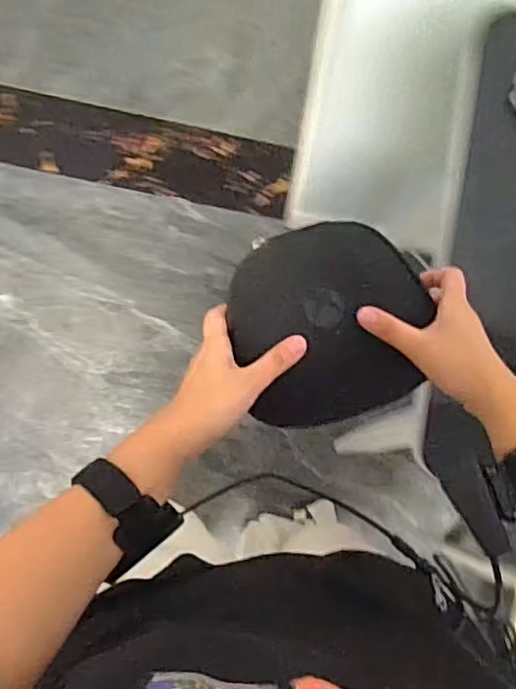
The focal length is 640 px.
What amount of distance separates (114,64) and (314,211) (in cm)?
60.1

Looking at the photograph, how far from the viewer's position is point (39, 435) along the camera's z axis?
1.397 m

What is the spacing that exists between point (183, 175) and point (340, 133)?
381 mm

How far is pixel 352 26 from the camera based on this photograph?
1201mm

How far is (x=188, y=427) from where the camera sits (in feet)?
1.442

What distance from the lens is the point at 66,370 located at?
1408 mm

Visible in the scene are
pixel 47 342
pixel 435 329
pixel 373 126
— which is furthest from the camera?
pixel 47 342

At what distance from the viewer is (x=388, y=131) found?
1.179 meters

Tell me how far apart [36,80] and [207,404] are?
4.353 ft

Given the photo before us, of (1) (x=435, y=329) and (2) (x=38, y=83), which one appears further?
(2) (x=38, y=83)

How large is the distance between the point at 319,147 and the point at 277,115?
0.829 feet

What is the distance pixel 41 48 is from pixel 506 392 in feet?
4.780

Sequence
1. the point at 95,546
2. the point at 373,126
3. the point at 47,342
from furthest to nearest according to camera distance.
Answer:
the point at 47,342, the point at 373,126, the point at 95,546

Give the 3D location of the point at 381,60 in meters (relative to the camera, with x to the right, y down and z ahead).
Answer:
(0.222, -0.498, 1.166)

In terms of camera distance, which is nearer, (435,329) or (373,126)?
(435,329)

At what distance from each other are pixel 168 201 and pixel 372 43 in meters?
0.538

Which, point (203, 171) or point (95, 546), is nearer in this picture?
point (95, 546)

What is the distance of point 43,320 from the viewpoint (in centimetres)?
140.3

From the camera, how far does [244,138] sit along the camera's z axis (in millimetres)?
1484

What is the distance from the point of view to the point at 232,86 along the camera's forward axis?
1.512 meters

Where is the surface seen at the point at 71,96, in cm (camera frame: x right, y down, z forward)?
(-40.9, -54.6, 152.6)

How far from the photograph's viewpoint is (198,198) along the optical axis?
4.826ft

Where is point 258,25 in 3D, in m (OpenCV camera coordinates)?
(0.009, -0.706, 1.509)
